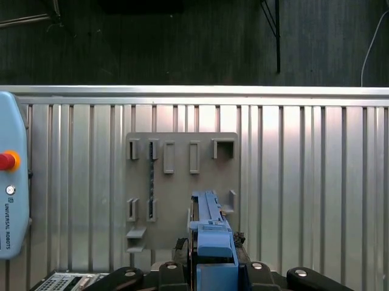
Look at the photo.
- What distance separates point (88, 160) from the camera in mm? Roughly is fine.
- about 450 mm
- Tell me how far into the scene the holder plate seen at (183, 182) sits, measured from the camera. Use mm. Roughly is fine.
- about 439 mm
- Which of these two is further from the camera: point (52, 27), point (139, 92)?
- point (52, 27)
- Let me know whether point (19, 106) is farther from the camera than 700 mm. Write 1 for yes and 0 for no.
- 0
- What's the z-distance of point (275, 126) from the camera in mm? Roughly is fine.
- about 450 mm
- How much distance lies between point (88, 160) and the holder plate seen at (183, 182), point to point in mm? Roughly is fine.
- about 182 mm
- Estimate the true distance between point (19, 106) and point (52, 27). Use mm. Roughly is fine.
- about 1101 mm
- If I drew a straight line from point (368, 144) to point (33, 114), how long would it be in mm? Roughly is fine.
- about 636 mm
